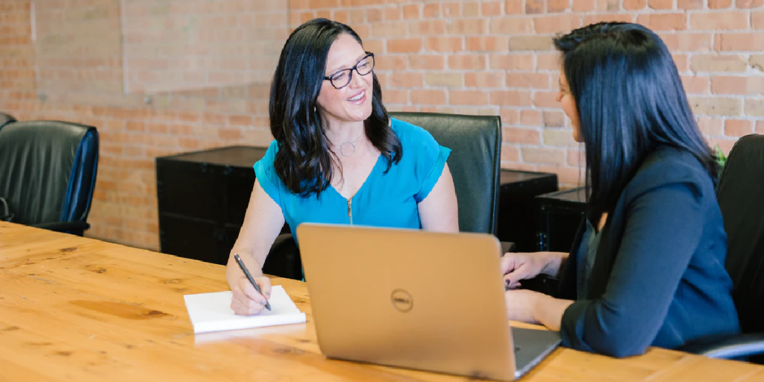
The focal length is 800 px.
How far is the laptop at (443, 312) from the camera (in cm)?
109.5
